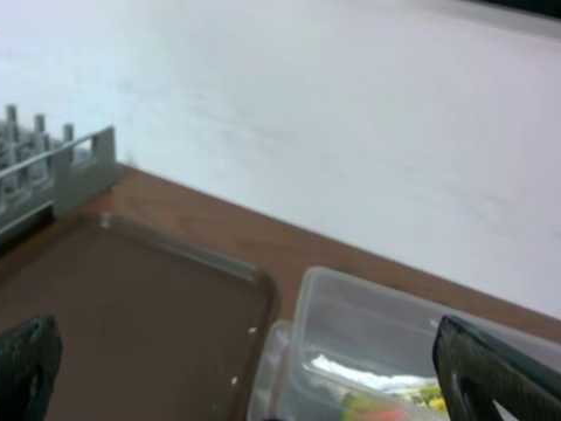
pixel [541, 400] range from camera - 7 cm.
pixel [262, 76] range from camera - 57 cm.
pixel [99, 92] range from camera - 63 cm.
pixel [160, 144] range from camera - 65 cm.
